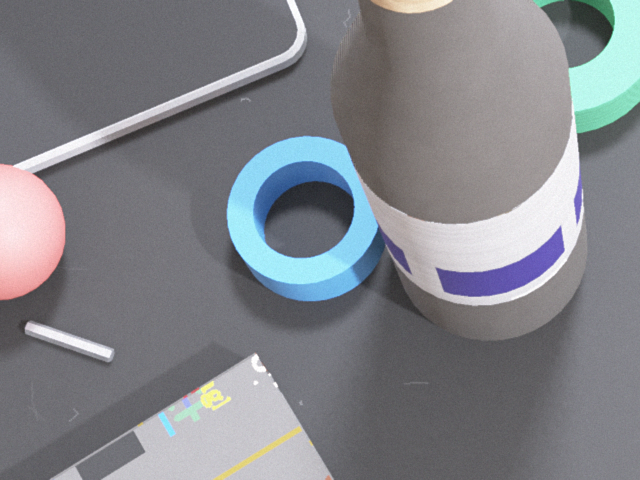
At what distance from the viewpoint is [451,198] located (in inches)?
19.98

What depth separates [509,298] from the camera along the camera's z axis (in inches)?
23.38

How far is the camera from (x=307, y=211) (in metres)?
0.66

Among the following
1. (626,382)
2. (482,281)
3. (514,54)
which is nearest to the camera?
(514,54)

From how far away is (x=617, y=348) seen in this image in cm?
62.8

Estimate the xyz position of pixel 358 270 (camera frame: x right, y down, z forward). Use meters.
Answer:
(0.012, 0.009, 0.637)

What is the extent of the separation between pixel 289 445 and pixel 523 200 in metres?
0.13

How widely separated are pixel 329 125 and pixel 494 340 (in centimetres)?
9.0

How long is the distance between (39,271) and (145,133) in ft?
0.21

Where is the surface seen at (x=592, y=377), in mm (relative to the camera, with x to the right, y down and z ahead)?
(83, 42, 626)

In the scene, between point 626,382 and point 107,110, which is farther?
point 107,110

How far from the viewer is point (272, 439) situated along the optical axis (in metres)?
0.61

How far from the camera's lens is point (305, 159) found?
2.107 ft

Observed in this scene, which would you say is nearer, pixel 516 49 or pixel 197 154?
pixel 516 49

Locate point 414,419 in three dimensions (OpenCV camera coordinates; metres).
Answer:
(0.029, 0.055, 0.631)

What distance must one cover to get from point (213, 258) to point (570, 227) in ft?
0.43

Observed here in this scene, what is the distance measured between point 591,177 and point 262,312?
0.367ft

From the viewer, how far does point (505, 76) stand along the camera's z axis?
0.48 meters

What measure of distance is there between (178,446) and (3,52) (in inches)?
6.03

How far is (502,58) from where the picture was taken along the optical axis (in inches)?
18.80

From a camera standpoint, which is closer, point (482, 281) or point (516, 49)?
point (516, 49)

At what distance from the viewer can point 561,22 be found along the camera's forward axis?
66.3 cm

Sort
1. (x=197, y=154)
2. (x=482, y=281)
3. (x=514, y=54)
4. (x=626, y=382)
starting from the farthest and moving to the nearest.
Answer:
(x=197, y=154), (x=626, y=382), (x=482, y=281), (x=514, y=54)
